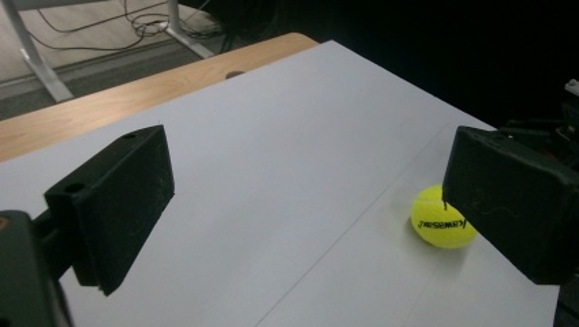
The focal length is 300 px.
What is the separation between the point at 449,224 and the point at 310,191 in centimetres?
14.8

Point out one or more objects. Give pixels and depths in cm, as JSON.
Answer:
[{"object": "ball", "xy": [437, 221], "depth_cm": 29.1}]

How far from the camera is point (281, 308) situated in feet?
0.832

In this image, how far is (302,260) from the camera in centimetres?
28.8

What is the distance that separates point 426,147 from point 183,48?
180.7 cm

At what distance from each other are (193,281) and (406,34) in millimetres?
1165

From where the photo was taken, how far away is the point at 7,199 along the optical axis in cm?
27.5

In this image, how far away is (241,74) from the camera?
1.770ft

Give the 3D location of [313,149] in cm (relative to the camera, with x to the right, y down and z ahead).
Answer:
(3.2, -2.0, 40.0)

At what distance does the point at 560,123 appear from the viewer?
0.359 metres

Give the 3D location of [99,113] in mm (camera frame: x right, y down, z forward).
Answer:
(-267, -70, 412)

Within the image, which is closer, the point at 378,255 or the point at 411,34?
the point at 378,255

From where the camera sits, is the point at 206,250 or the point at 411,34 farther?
the point at 411,34

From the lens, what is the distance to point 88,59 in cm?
161.3

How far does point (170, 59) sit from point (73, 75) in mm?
501

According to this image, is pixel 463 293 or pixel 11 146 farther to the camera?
pixel 11 146

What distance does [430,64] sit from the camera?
1069 millimetres

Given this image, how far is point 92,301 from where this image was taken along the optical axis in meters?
0.230
